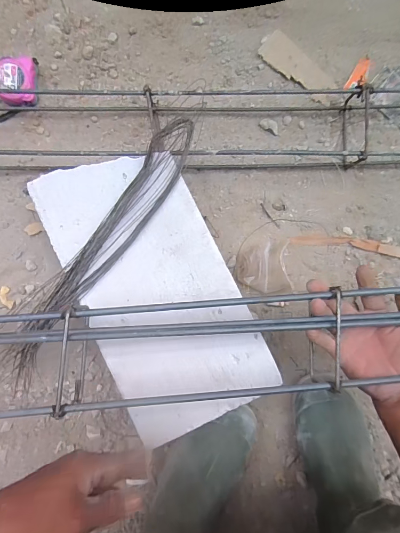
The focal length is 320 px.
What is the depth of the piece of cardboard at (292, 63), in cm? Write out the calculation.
Endpoints: (261, 39), (330, 101)
Physical span ≈ 15.5 cm
Apparent span = √((330 - 261)² + (101 - 39)²) = 93 px
Depth = focal length × physical span / apparent span = 320 × 15.5 / 93 = 53.3 cm
